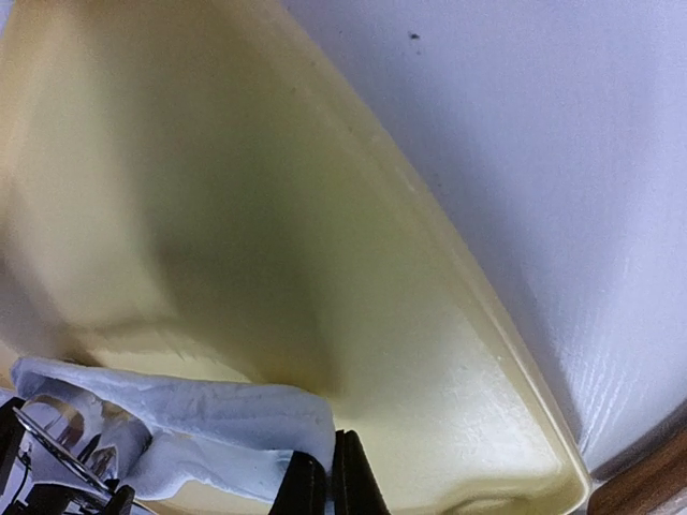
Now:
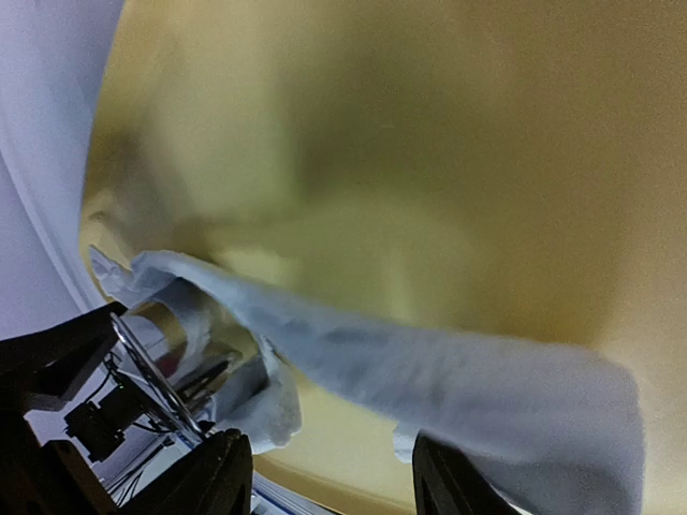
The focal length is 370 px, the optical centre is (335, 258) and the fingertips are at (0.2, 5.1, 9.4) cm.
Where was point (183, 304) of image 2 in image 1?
[62, 389]
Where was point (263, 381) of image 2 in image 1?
[149, 439]
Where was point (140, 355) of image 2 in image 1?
[45, 438]
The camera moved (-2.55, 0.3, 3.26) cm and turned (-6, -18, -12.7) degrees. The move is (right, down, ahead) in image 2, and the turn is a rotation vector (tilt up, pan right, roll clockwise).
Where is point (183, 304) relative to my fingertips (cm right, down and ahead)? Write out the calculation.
Match in image 1: (62, 389)
Lens distortion: too large to triangulate
Estimated depth ≈ 11.8 cm
Right of the camera ≈ -5.2 cm
Down from the camera ≈ 1.6 cm
Offset = (right, down, depth) − fingertips = (-5.2, 1.6, 11.8) − (0.2, 5.1, 9.4) = (-5.4, -3.5, 2.4) cm
Is that point where the fingertips would close? no
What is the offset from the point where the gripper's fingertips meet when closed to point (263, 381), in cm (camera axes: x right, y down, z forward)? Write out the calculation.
Match in image 1: (149, 439)
Lens distortion: too large to triangulate
Estimated depth ≈ 12.6 cm
Right of the camera ≈ -2.6 cm
Down from the camera ≈ 4.4 cm
Offset = (right, down, depth) − fingertips = (-2.6, 4.4, 12.6) − (0.2, 5.1, 9.4) = (-2.8, -0.7, 3.2) cm
Is that point where the fingertips would close? no
